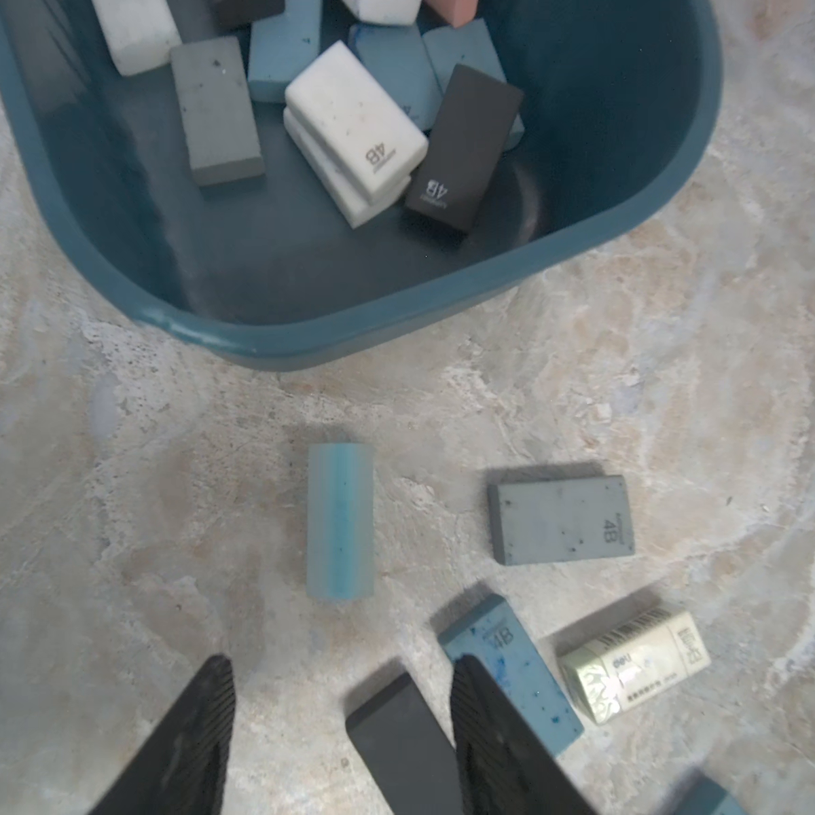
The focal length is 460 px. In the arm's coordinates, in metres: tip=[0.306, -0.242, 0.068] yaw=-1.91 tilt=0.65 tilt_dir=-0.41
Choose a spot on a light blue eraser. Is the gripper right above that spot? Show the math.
Light blue eraser: pixel (487, 635)
Where the gripper would land: (336, 610)
Error right in the picture ≈ 0.048 m
Error up in the picture ≈ -0.005 m
Picture right, in the arm's axes = (cos(yaw), sin(yaw)) = (cos(-1.91), sin(-1.91)) = (-0.333, -0.943)
Picture up, in the arm's axes = (-sin(yaw), cos(yaw)) = (0.943, -0.333)
Move = error right · picture right + error up · picture up = 0.048 · (-0.333, -0.943) + (-0.005) · (0.943, -0.333) = (-0.021, -0.044) m
New position = tip + move = (0.306, -0.242) + (-0.021, -0.044) = (0.285, -0.286) m
Distance to move = √((-0.021)² + (-0.044)²) = 0.049 m
Lined up (within 0.02 m)? 0.049 ≥ 0.02, so no
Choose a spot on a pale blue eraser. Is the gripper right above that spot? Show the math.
Pale blue eraser: pixel (460, 43)
Where the gripper would land: (336, 610)
Error right in the picture ≈ 0.045 m
Error up in the picture ≈ 0.186 m
Picture right, in the arm's axes = (cos(yaw), sin(yaw)) = (cos(-1.91), sin(-1.91)) = (-0.333, -0.943)
Picture up, in the arm's axes = (-sin(yaw), cos(yaw)) = (0.943, -0.333)
Move = error right · picture right + error up · picture up = 0.045 · (-0.333, -0.943) + 0.186 · (0.943, -0.333) = (0.160, -0.104) m
New position = tip + move = (0.306, -0.242) + (0.160, -0.104) = (0.466, -0.346) m
Distance to move = √(0.160² + (-0.104)²) = 0.191 m
Lined up (within 0.02 m)? 0.191 ≥ 0.02, so no
